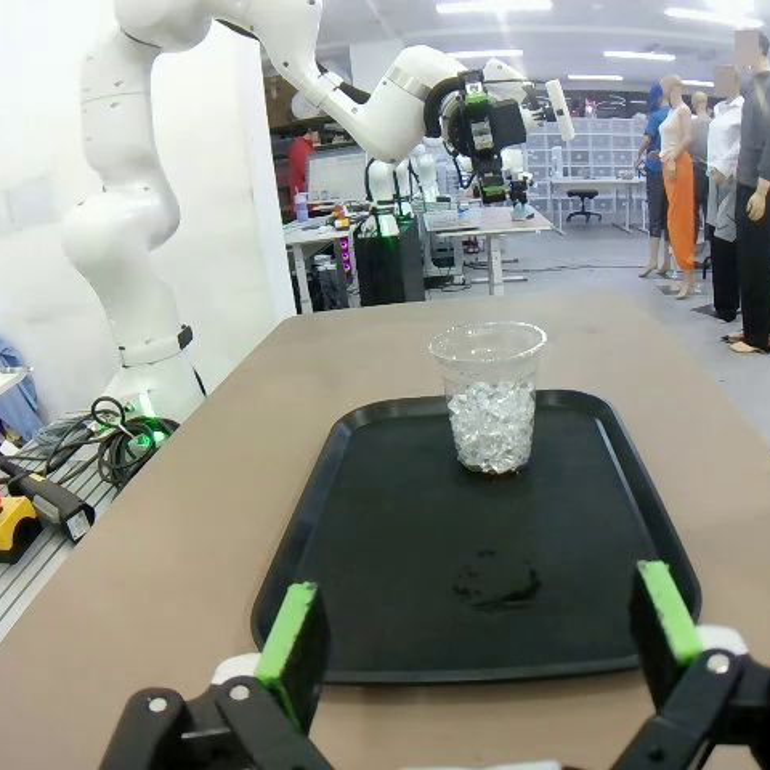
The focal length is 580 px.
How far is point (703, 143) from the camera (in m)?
3.391
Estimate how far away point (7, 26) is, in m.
1.498
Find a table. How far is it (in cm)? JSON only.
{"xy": [210, 530], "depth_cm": 42.2}
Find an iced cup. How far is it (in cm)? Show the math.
Pixel: (486, 393)
Endpoints: (488, 323), (488, 474)
Span in pixels = 474 - 323 = 151 px
Physical span ≈ 11.6 cm
Distance from the camera = focal length · physical span / span in pixels = 580 · 11.6 / 151 = 44.6 cm
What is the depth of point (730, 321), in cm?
325.5
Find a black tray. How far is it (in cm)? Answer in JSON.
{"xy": [353, 530], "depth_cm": 40.3}
